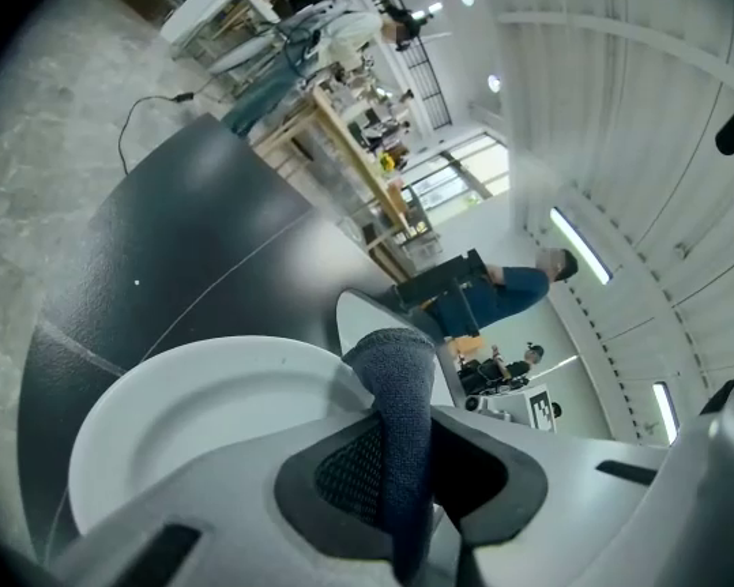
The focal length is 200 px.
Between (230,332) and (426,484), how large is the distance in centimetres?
12.7

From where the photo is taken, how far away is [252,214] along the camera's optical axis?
16.1 cm

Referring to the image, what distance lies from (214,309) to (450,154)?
25.737 feet

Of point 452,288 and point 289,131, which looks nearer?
point 452,288

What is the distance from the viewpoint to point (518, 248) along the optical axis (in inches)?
143.43

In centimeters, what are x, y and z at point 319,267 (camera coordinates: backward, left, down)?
(-21.8, 5.1, -2.7)

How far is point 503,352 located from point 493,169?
519.2cm

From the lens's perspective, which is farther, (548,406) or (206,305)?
(548,406)

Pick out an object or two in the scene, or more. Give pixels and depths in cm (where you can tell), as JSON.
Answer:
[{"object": "cloth", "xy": [401, 406], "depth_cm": 7.7}, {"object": "plate", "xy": [188, 418]}]

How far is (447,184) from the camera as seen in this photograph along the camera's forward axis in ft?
18.30

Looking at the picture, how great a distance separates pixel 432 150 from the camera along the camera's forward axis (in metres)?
5.88

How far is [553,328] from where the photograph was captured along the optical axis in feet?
9.61

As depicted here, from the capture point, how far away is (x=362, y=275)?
0.31 meters

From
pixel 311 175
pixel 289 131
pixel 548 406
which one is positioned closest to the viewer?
pixel 548 406

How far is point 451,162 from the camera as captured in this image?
5658mm

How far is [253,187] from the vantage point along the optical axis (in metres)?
0.17

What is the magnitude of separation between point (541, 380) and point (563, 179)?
11.158ft

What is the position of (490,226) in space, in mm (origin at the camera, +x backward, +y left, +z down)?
(-4151, -2823, -1605)
